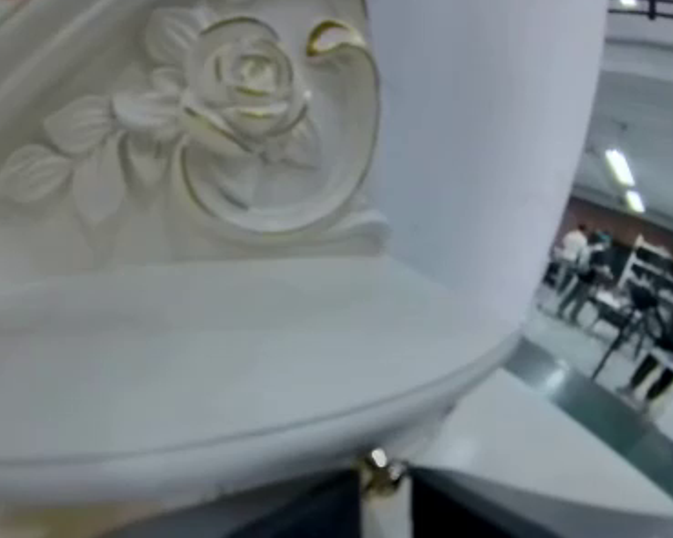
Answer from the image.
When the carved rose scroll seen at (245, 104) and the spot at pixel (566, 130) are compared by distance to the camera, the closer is the carved rose scroll seen at (245, 104).
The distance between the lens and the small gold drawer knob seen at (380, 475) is 8.2 centimetres.
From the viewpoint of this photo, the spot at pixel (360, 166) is 18.2 centimetres away.
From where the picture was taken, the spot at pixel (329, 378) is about 7.7 centimetres away.
